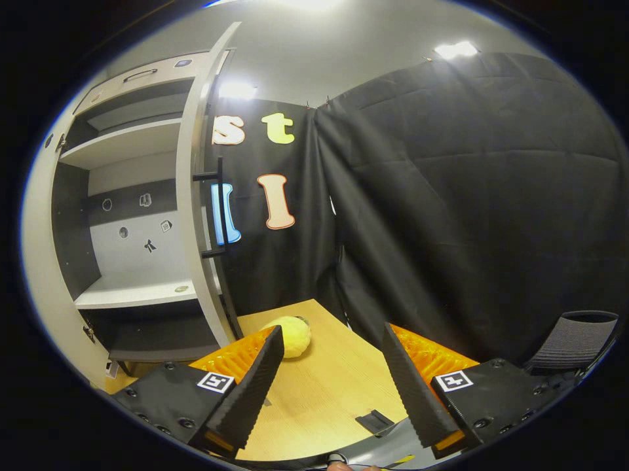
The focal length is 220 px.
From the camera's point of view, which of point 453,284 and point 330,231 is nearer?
point 453,284

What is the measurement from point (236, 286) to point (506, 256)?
1132 mm

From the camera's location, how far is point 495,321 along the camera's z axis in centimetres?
50.9

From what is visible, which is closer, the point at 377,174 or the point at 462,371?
the point at 462,371

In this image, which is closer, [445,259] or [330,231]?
[445,259]

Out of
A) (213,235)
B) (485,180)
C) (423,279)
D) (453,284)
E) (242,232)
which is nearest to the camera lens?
(213,235)

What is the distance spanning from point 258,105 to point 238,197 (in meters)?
0.707

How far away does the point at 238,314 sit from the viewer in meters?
0.930

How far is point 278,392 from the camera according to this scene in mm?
451

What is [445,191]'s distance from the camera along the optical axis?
25.77 inches

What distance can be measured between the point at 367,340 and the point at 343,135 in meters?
1.334

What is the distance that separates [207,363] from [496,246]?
2.653ft

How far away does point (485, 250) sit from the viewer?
1.798ft

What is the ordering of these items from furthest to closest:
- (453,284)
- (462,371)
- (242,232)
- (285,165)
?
(285,165) > (242,232) > (453,284) > (462,371)

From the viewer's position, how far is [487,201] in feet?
1.716

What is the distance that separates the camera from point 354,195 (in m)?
1.043

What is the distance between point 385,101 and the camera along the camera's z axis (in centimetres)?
79.5

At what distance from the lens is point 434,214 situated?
705mm

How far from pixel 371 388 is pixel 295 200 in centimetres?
103.8

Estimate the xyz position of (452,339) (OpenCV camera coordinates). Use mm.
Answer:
(596, 521, 661)

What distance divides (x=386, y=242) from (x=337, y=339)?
1.720 ft

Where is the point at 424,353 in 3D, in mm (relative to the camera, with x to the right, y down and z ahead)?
(61, 77, 89)

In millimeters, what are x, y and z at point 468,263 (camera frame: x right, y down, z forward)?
(559, 114, 607)
